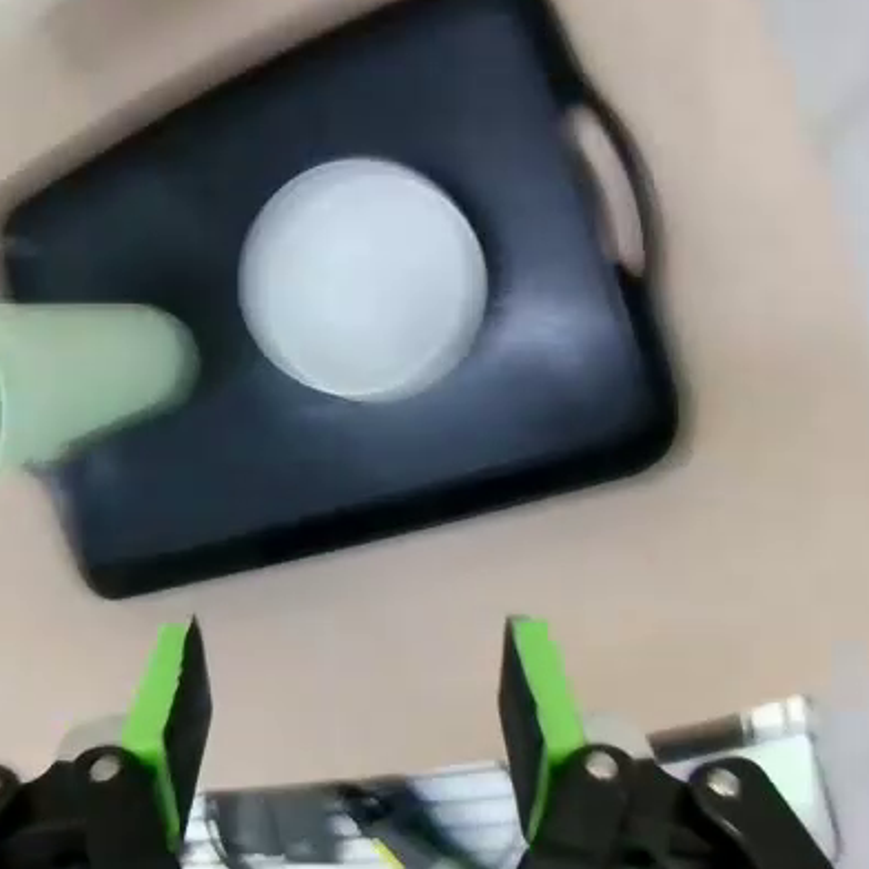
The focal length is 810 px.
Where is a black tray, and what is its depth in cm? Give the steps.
Position in the image: (513, 453)
Edges: (274, 57), (397, 534)
Size in the image = sqrt((397 - 274)^2 + (534 - 57)^2) = 493 px
Physical size: about 28.1 cm
Distance = focal length * physical size / size in the image = 810 * 28.1 / 493 = 46.2 cm
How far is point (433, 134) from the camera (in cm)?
40.5
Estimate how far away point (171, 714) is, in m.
0.116
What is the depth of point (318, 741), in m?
0.506
